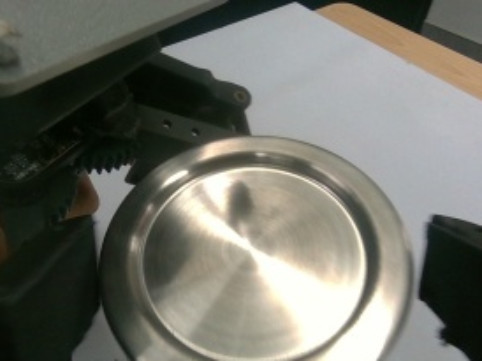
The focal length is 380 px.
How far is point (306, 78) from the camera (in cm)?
41.6
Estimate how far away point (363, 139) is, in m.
0.352
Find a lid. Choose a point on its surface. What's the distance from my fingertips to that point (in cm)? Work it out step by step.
Where the fingertips would meet: pixel (254, 233), depth ≈ 11.2 cm
Lid: pixel (204, 228), depth ≈ 9.2 cm
Forward = object depth − fingertip depth = 9.2 − 11.2 = -2.0 cm
Right of the fingertips ≈ -1.4 cm
Down from the fingertips ≈ -0.2 cm
Total distance = √(forward² + right² + down²) = √((-2.0)² + (-1.4)² + (-0.2)²) = 2.4 cm
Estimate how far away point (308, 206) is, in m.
0.098
